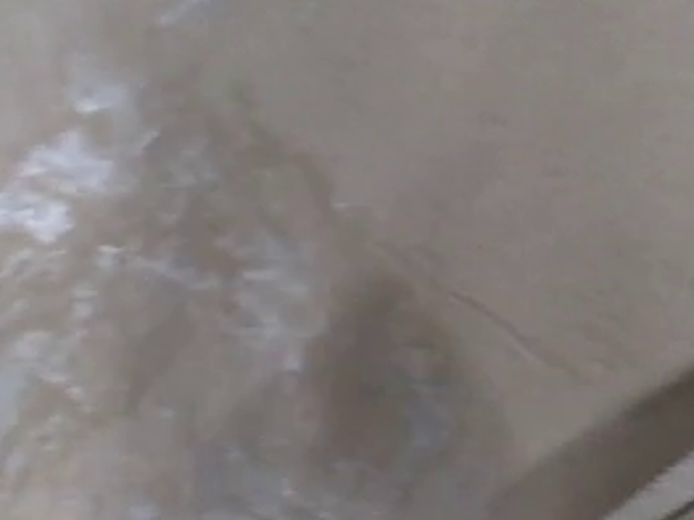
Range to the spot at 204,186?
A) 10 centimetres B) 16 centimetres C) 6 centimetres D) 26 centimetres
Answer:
B) 16 centimetres
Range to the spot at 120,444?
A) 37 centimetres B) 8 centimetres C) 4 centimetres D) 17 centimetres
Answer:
D) 17 centimetres
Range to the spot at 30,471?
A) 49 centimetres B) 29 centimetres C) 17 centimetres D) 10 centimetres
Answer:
C) 17 centimetres
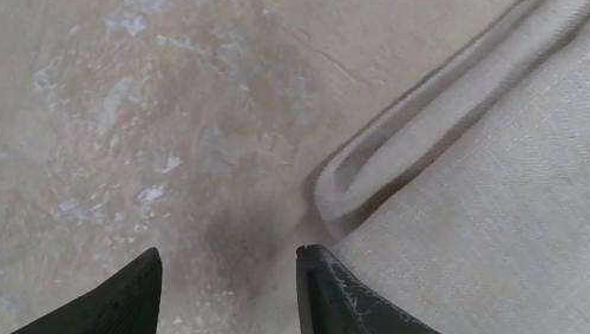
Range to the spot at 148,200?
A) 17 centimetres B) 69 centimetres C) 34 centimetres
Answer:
A) 17 centimetres
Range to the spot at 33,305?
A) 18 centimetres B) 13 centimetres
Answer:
A) 18 centimetres
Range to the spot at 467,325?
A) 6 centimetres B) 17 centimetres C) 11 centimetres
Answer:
B) 17 centimetres
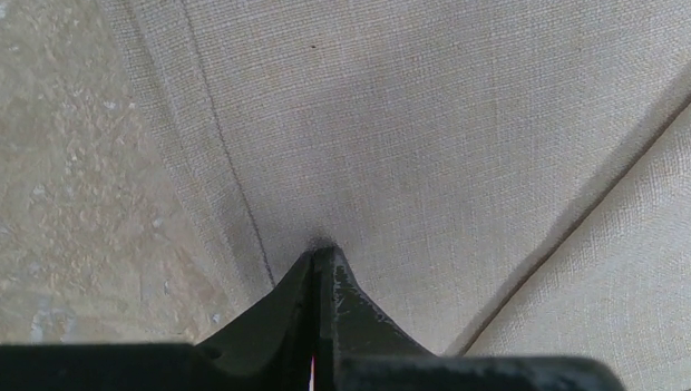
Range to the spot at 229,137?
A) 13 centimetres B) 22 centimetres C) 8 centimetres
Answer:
A) 13 centimetres
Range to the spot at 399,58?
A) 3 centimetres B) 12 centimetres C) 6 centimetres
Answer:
B) 12 centimetres
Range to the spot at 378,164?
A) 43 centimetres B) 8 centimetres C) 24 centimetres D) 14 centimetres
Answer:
D) 14 centimetres
